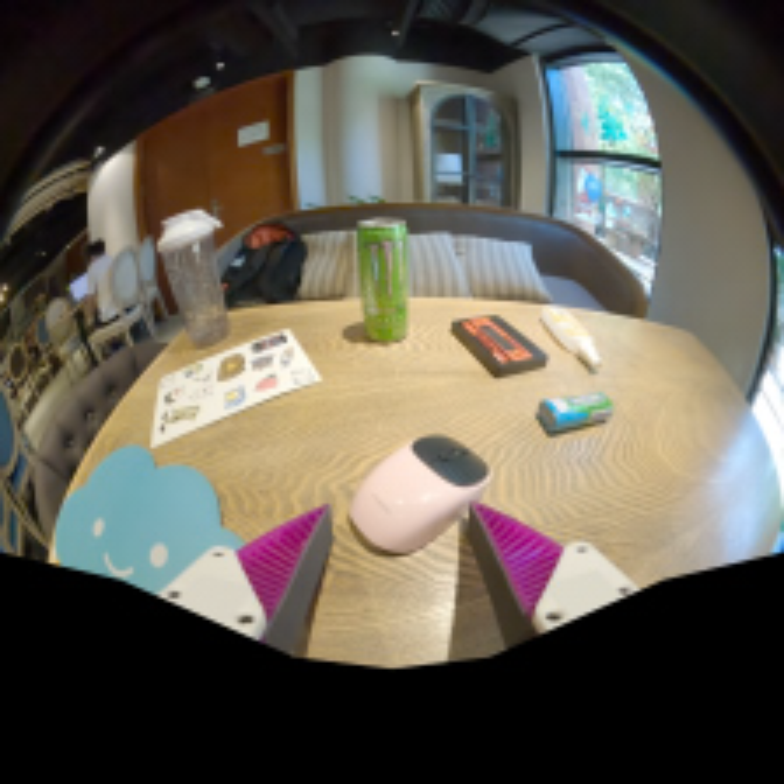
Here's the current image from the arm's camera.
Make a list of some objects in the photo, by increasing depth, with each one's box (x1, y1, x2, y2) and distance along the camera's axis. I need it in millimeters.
pink computer mouse: [350, 434, 490, 553]; 186 mm
clear plastic tumbler: [158, 210, 228, 346]; 304 mm
green drink can: [357, 217, 410, 343]; 307 mm
white sticker sheet: [150, 329, 322, 448]; 329 mm
white tube: [542, 304, 602, 371]; 400 mm
striped cushion: [410, 234, 472, 298]; 1055 mm
striped cushion: [452, 234, 553, 304]; 1062 mm
black backpack: [220, 224, 308, 308]; 1106 mm
striped cushion: [298, 231, 357, 301]; 1172 mm
white chair: [140, 234, 168, 318]; 1962 mm

